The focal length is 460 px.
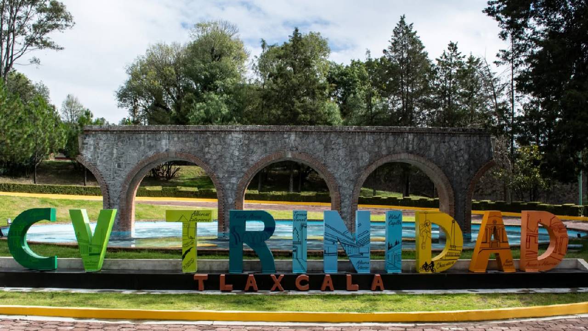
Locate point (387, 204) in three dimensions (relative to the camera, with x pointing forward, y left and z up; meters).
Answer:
(34.66, -7.05, -2.96)

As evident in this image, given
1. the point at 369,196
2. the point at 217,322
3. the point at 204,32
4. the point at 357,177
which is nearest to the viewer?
the point at 217,322

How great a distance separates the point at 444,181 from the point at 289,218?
11240 millimetres

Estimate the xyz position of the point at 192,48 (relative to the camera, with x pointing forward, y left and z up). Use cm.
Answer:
(4522, 997, 1146)

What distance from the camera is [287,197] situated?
119 feet

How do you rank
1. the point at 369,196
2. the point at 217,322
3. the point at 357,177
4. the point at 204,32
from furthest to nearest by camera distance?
the point at 204,32
the point at 369,196
the point at 357,177
the point at 217,322

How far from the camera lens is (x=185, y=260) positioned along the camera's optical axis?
985cm

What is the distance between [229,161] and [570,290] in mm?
11269

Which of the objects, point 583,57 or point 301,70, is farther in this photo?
point 301,70

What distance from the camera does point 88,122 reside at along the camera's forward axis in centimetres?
4719

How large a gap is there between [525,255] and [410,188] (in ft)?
120

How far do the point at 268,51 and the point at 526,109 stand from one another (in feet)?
100

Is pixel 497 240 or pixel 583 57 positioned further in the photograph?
pixel 583 57

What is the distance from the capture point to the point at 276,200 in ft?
119

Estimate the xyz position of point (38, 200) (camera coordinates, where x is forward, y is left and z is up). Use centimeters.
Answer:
(2480, 1379, -187)

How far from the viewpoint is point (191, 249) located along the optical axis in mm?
9820

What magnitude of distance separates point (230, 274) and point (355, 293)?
2593mm

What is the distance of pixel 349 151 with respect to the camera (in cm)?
1683

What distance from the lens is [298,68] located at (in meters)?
40.0

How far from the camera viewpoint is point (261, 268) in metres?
10.2

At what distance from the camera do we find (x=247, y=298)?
881 centimetres

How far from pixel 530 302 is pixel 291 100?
31.2 metres

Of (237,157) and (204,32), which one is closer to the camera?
(237,157)
